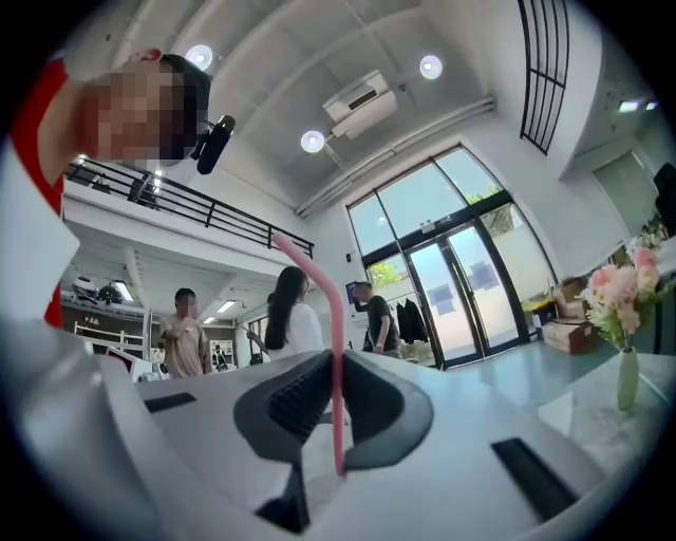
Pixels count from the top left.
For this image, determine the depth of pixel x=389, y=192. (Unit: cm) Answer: From where the picture was taken, pixel x=389, y=192 is about 378 centimetres away.
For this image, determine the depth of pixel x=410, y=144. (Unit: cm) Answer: From where the picture was taken, pixel x=410, y=144 is about 303 centimetres away.
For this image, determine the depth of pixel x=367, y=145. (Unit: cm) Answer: From where the picture was taken, pixel x=367, y=145 is about 383 centimetres away.
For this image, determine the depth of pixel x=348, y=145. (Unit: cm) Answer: From where the picture was taken, pixel x=348, y=145 is about 376 centimetres away.
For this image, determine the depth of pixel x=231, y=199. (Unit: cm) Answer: From where the picture was taken, pixel x=231, y=199 is about 295 centimetres away.
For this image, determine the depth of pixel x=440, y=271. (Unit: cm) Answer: From where the picture was taken, pixel x=440, y=271 is about 278 centimetres away.
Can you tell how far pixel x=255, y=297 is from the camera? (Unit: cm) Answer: The image puts pixel x=255, y=297 at a depth of 428 centimetres.
